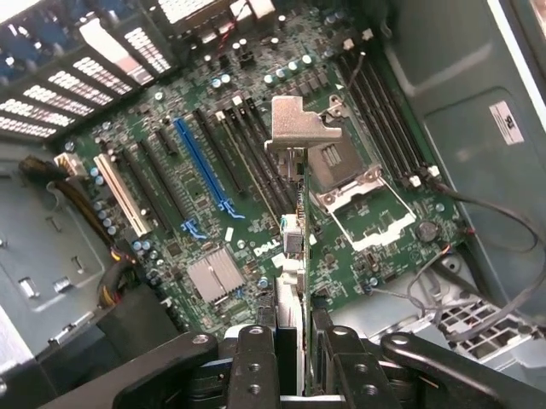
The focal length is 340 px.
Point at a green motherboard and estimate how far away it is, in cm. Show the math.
Position in the image: (220, 95)
Opposite edges: (132, 245), (410, 111)
Apparent span = sqrt((410 - 132)^2 + (245 - 111)^2) = 309 px
Real span: about 30.4 cm
Distance from the camera = focal length * real span / apparent span = 340 * 30.4 / 309 = 33.4 cm
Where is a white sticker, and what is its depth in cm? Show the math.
Position in the image: (505, 119)
Opposite edges: (497, 103), (516, 142)
Apparent span = sqrt((516 - 497)^2 + (142 - 103)^2) = 43 px
Real span: about 3.0 cm
Distance from the camera = focal length * real span / apparent span = 340 * 3.0 / 43 = 23.7 cm
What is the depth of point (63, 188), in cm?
29.9
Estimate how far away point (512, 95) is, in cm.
21.0
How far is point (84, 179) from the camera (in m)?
0.327
